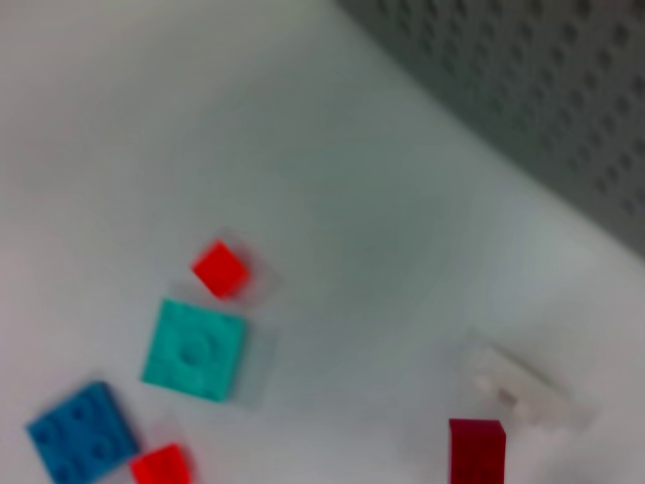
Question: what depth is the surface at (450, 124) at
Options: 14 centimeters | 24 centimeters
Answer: 24 centimeters

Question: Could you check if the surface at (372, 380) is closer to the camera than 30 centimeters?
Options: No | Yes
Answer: Yes

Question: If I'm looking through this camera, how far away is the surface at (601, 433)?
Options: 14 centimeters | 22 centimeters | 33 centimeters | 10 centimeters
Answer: 22 centimeters

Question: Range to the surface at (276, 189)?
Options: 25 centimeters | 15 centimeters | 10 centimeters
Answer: 25 centimeters

